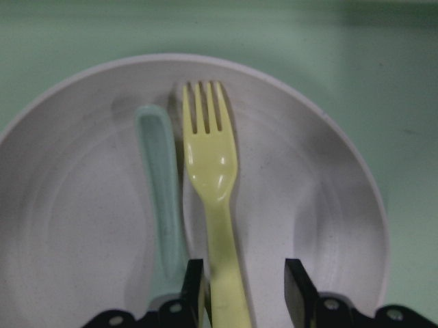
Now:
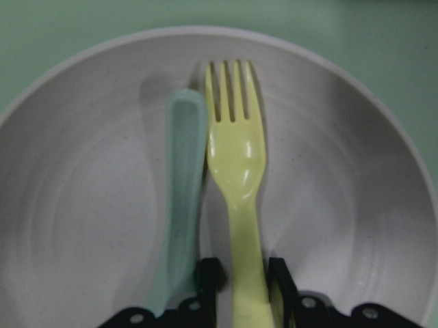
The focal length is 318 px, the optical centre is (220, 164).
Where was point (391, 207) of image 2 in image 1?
[348, 209]
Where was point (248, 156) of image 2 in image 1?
[222, 163]
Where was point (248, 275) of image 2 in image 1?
[222, 269]
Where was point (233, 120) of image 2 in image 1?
[207, 132]
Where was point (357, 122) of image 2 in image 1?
[314, 135]
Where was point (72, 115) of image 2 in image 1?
[67, 127]
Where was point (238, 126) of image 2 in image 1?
[212, 137]
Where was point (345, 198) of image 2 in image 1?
[308, 201]
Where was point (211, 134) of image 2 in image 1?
[189, 144]
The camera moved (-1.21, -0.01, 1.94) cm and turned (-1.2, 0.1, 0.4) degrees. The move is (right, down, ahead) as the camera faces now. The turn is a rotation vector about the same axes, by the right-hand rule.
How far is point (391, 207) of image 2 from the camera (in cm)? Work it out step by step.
Match in image 1: (348, 209)
Lens distortion: small
Corrected for the turn = (348, 209) rotated by (1.2, -0.1, -0.4) degrees = (347, 201)
Disparity in x = 347 − 391 = -44 px
Pixels from centre = 347 − 220 = 127 px
Depth = (focal length × move right − pixels from centre × move ahead) ÷ disparity = (318 × (-1.21) − 127 × 1.94) ÷ (-44) = (-384.78 − 246.38) ÷ (-44) = -631.16 ÷ (-44) = 14.3 cm
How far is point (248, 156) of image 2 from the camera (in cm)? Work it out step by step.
Match in image 1: (222, 163)
Lens distortion: small
Corrected for the turn = (222, 163) rotated by (1.2, -0.1, -0.4) degrees = (221, 156)
Disparity in x = 221 − 248 = -27 px
Pixels from centre = 221 − 220 = 1 px
Depth = (focal length × move right − pixels from centre × move ahead) ÷ disparity = (318 × (-1.21) − 1 × 1.94) ÷ (-27) = (-384.78 − 1.94) ÷ (-27) = -386.72 ÷ (-27) = 14.3 cm
